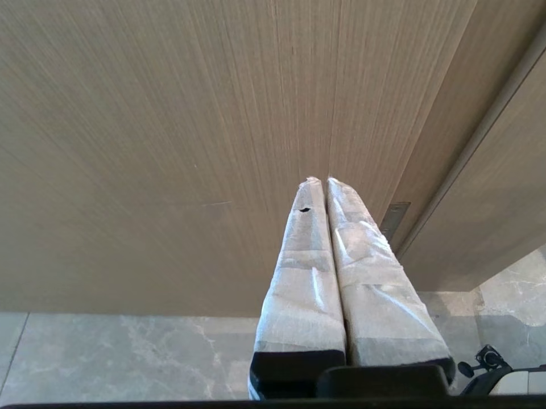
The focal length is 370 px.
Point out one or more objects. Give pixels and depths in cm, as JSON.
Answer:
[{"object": "wooden door panel", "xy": [126, 142], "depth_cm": 22.4}]

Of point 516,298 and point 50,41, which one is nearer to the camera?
point 50,41

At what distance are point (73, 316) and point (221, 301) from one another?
34.0 cm

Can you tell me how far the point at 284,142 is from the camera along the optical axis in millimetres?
216

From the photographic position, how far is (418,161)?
33.9 centimetres

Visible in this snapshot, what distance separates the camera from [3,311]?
2.350 ft

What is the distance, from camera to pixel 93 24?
0.154m

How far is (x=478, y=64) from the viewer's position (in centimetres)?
23.7

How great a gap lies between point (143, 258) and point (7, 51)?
27.3 centimetres

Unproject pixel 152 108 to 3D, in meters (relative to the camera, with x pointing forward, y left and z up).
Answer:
(0.196, 0.063, 0.050)

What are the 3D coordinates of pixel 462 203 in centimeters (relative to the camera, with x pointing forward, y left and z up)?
(38.2, -20.1, 0.1)

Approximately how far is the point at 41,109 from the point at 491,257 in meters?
0.559

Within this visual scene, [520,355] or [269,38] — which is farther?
[520,355]

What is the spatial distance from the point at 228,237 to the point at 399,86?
8.51 inches

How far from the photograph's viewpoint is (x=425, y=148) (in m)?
0.323

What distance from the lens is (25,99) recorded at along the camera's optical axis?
0.196 meters

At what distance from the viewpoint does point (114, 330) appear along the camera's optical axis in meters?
0.694

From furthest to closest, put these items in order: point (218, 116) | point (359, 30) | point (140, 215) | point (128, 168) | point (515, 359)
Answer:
point (515, 359) → point (140, 215) → point (128, 168) → point (218, 116) → point (359, 30)
